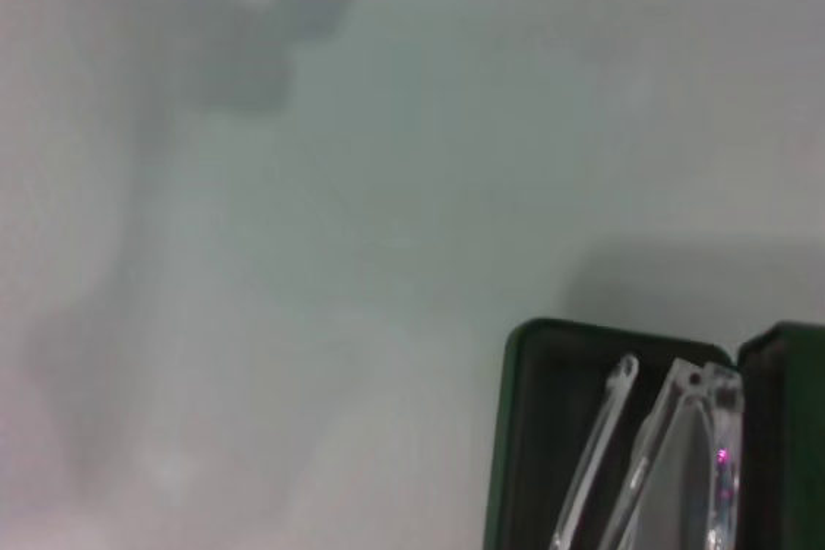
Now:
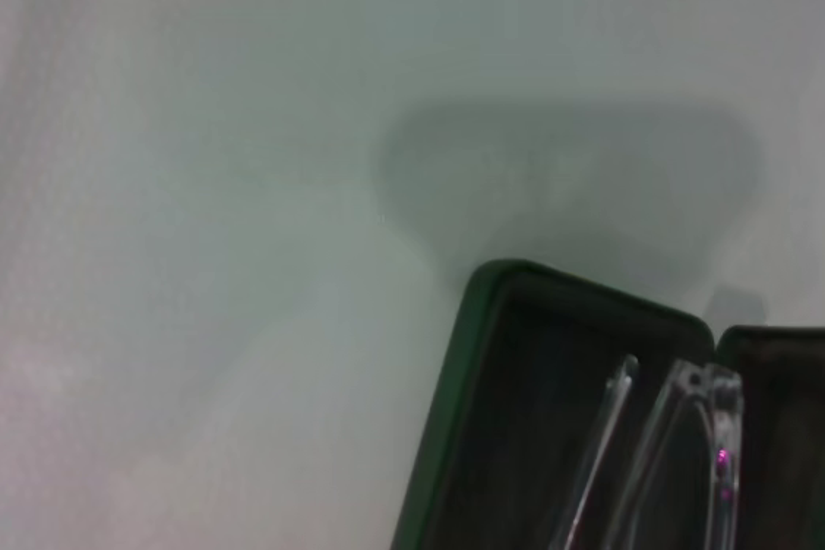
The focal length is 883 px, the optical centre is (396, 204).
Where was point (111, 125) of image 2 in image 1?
[210, 262]
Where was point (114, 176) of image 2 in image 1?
[216, 301]
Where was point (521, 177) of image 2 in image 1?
[548, 250]
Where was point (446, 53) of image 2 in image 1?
[465, 160]
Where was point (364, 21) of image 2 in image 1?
[393, 148]
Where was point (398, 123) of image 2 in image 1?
[434, 223]
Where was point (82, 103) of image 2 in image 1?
[186, 250]
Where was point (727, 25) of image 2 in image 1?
[711, 91]
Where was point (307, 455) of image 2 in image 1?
[402, 510]
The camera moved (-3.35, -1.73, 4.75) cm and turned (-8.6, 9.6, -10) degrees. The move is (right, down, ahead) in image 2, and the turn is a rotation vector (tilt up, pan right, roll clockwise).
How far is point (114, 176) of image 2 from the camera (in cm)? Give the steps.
Same point in image 1: (216, 301)
Lens distortion: small
Corrected for the turn = (216, 301) rotated by (8.6, -9.6, 10) degrees = (53, 122)
Parallax in x = 53 - 114 = -61 px
Pixels from centre = 53 - 396 = -343 px
Depth = (focal length · move right - pixels from centre · move ahead) / parallax = (883 · (-3.35) - (-343) · 4.75) / (-61) = (-2958.05 - (-1629.25)) / (-61) = -1328.8 / (-61) = 21.8 cm
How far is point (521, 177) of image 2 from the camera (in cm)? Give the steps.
Same point in image 1: (548, 250)
Lens distortion: small
Corrected for the turn = (548, 250) rotated by (8.6, -9.6, 10) degrees = (401, 130)
Parallax in x = 401 - 521 = -120 px
Pixels from centre = 401 - 396 = 5 px
Depth = (focal length · move right - pixels from centre · move ahead) / parallax = (883 · (-3.35) - 5 · 4.75) / (-120) = (-2958.05 - 23.75) / (-120) = -2981.8 / (-120) = 24.8 cm
